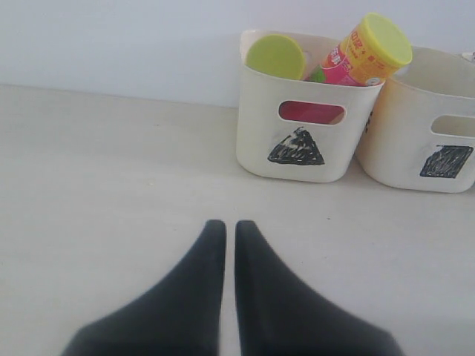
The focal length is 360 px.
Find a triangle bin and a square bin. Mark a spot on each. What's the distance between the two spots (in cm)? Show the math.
Triangle bin: pixel (303, 111), depth: about 42.7 cm
Square bin: pixel (434, 127), depth: about 44.5 cm
Difference in the image plane: about 16.1 cm
Depth difference = 44.5 - 42.7 = 1.8 cm
Distance = sqrt(difference in the image plane^2 + depth difference^2) = sqrt(16.1^2 + 1.8^2) = 16.2 cm
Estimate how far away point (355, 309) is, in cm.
33.2
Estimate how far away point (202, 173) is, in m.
0.49
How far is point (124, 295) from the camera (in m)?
0.32
